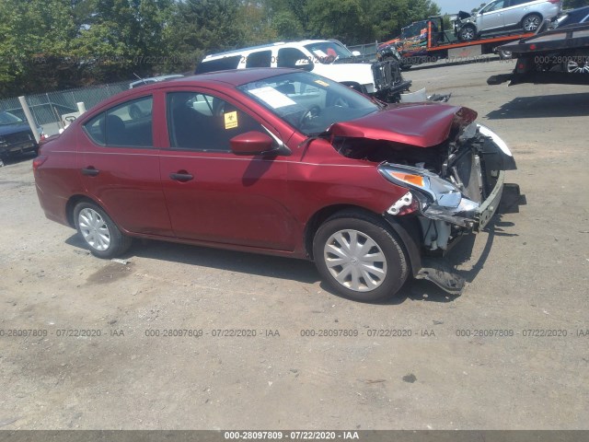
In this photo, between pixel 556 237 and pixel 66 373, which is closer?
pixel 66 373

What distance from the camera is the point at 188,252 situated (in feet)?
19.1

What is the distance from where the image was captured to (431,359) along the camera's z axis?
11.5 feet

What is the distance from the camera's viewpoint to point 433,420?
296cm

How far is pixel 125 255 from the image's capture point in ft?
19.6

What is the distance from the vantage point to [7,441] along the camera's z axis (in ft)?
10.6

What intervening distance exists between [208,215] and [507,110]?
9.07 metres

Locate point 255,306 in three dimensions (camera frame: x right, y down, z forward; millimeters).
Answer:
(-324, 705, 4457)

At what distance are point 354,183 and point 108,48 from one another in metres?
32.7

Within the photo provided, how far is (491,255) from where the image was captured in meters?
4.76

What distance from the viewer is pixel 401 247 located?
3.93m

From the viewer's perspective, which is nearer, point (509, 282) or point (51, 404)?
point (51, 404)

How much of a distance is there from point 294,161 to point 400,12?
176 feet

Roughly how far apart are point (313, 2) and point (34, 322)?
4906 cm

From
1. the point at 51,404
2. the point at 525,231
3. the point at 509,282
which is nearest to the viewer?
the point at 51,404

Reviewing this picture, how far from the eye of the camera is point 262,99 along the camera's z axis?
4492mm

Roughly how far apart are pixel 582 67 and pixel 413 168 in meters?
7.74

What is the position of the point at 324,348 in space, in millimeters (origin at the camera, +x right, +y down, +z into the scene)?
(209, 890, 3760)

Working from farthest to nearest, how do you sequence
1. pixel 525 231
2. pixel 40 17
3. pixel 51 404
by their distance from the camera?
1. pixel 40 17
2. pixel 525 231
3. pixel 51 404

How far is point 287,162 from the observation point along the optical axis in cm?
421

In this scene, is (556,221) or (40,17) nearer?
(556,221)

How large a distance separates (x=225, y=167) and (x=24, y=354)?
85.9 inches

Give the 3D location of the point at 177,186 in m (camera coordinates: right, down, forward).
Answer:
(-1.05, -0.31, 4.80)
